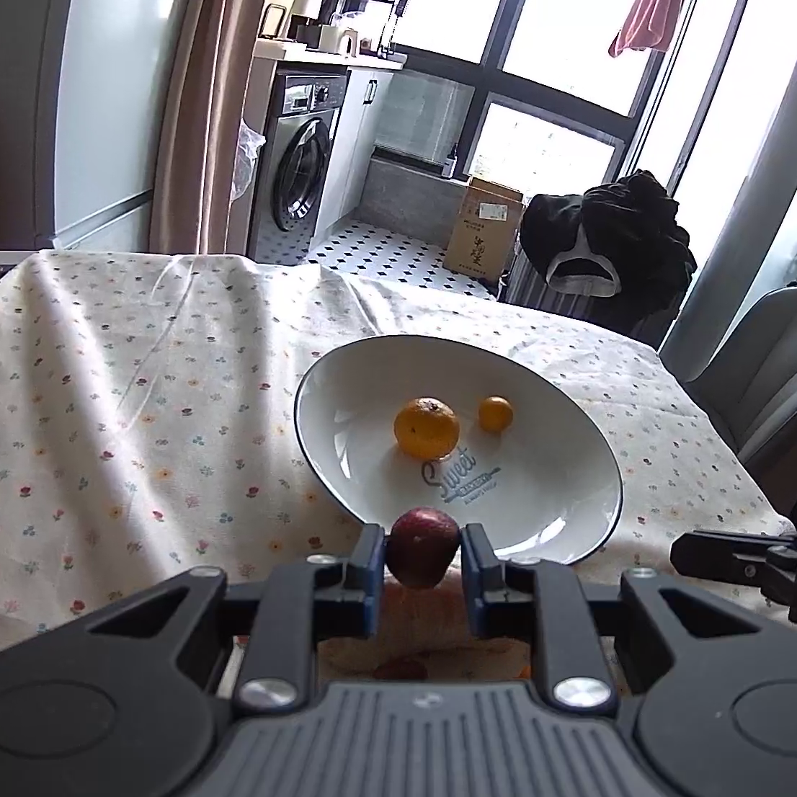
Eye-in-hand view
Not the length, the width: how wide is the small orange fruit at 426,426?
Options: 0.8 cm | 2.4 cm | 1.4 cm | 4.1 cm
4.1 cm
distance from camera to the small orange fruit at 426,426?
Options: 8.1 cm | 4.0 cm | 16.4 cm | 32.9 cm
32.9 cm
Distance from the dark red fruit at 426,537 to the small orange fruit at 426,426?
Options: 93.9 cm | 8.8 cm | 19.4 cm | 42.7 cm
19.4 cm
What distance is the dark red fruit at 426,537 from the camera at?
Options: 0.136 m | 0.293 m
0.136 m
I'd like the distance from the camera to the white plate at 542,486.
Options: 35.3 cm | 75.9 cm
35.3 cm
